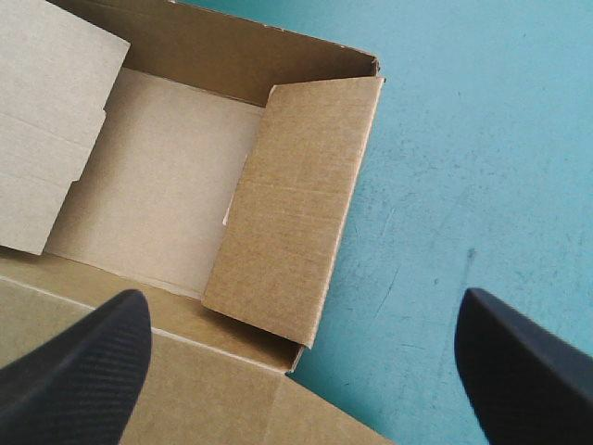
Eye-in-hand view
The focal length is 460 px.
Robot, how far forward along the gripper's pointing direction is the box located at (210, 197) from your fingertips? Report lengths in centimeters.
Approx. 26.7 cm
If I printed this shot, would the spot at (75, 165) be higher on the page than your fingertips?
Yes
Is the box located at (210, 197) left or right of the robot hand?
Left
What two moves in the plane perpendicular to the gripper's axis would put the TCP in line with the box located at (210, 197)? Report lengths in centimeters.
7.5 cm to the left, 6.3 cm down
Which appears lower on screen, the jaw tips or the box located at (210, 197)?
The jaw tips
